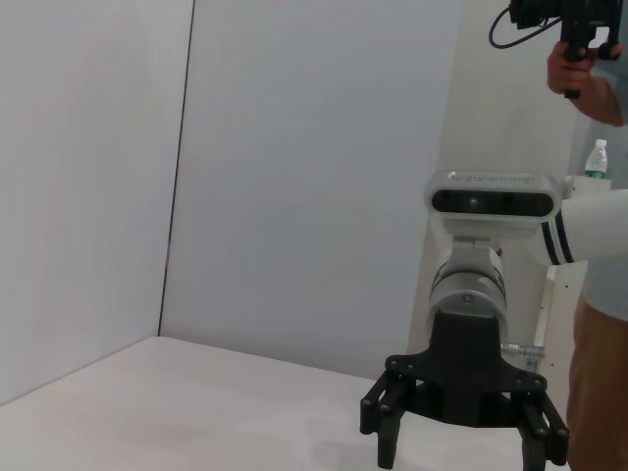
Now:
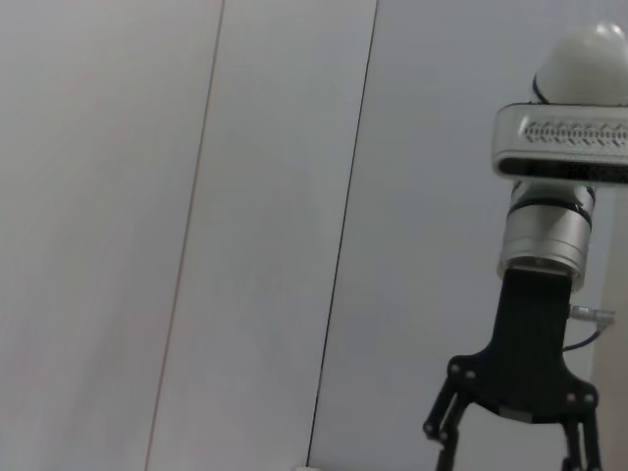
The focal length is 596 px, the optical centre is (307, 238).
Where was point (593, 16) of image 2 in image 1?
out of view
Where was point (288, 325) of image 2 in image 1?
[125, 194]
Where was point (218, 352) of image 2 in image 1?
[39, 221]
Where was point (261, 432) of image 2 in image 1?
[101, 304]
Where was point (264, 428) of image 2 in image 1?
[104, 300]
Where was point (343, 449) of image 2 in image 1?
[193, 316]
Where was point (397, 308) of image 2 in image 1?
[243, 175]
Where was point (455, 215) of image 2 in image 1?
[299, 76]
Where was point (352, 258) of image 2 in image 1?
[195, 123]
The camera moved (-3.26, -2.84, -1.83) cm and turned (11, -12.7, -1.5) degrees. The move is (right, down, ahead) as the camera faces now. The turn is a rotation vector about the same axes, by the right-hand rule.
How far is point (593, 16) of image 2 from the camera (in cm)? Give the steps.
In image 1: out of view, so can't triangulate
Depth by eye ≈ 82.6 cm
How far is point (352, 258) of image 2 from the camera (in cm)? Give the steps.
In image 1: (195, 123)
Lens distortion: small
Corrected for the turn = (195, 123) rotated by (-11, 12.7, 1.5) degrees = (331, 239)
Shift in x = 331 - 352 = -21 px
Pixels from centre = 331 - 307 = 24 px
Depth = (focal length × move right - pixels from centre × move ahead) / shift = (596 × (-3.26) - 24 × (-1.83)) / (-21) = (-1942.96 - (-43.92)) / (-21) = -1899.04 / (-21) = 90.4 cm
